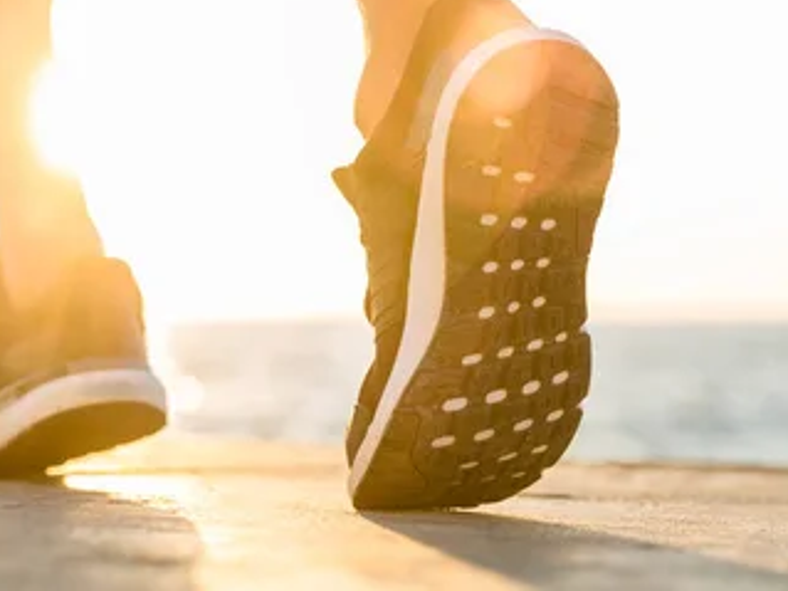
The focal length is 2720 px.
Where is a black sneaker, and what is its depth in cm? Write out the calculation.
Location: (480, 258)
Edges: (445, 505), (510, 6)
Apparent size = √((510 - 445)² + (505 - 6)²) = 503 px
Actual size ≈ 25.0 cm
Depth = focal length · actual size / apparent size = 2720 · 25.0 / 503 = 135.2 cm
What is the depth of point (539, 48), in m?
1.338
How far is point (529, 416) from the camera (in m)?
1.369
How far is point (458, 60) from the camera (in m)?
1.358
